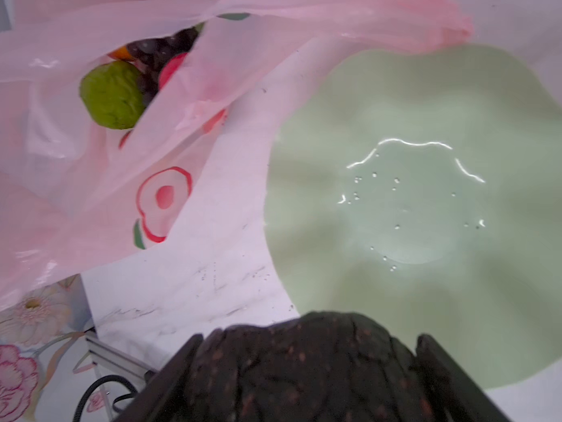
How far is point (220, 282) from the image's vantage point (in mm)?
386

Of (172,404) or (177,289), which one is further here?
(177,289)

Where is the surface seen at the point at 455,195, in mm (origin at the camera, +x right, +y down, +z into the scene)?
(141, -12, 205)

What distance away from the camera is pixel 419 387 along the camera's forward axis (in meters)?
0.071

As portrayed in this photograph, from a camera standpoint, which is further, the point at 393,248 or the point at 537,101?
the point at 393,248

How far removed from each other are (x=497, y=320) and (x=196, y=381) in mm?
207

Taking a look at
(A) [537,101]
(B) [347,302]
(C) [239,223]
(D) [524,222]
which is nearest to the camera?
(A) [537,101]

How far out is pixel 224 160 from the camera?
324 millimetres

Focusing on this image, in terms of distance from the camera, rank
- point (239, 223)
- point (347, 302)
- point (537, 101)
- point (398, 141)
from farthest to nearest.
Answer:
point (239, 223)
point (347, 302)
point (398, 141)
point (537, 101)

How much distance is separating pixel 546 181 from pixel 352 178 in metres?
0.136

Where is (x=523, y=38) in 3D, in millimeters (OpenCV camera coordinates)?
(162, -108, 159)

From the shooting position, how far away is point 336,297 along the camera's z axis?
0.252 meters

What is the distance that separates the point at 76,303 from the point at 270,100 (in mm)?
651

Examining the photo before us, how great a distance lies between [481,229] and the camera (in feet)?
0.658

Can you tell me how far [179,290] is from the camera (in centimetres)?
44.1

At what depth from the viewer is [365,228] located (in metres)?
0.252

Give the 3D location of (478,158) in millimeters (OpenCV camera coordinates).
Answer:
(149, -37, 188)

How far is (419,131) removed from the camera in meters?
0.207

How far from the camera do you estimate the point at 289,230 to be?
24.4 cm

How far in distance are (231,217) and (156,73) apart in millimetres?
171

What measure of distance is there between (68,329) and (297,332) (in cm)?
76.3

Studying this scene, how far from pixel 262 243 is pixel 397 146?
18.3cm

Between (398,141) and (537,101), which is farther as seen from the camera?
(398,141)
